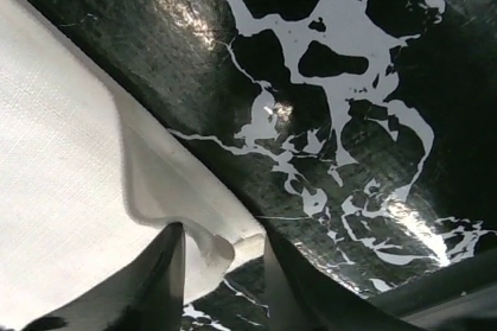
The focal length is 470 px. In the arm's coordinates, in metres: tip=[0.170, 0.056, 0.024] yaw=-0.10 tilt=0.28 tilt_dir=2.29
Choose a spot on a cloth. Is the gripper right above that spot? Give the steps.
Cloth: pixel (10, 177)
Spot straight below the gripper: (230, 208)
Offset right in the picture ≈ -0.083 m
Offset up in the picture ≈ 0.003 m
Picture right, in the arm's axes = (cos(yaw), sin(yaw)) = (cos(-0.10), sin(-0.10)) = (0.995, -0.100)
Picture up, in the arm's axes = (-sin(yaw), cos(yaw)) = (0.100, 0.995)
Move = offset right × picture right + offset up × picture up = -0.083 × (0.995, -0.100) + 0.003 × (0.100, 0.995) = (-0.082, 0.011) m
Goal = tip + move = (0.170, 0.056) + (-0.082, 0.011) = (0.088, 0.067) m
Length of the move = √((-0.082)² + 0.011²) = 0.083 m
Lined up (within 0.02 m)? 0.083 ≥ 0.02, so no
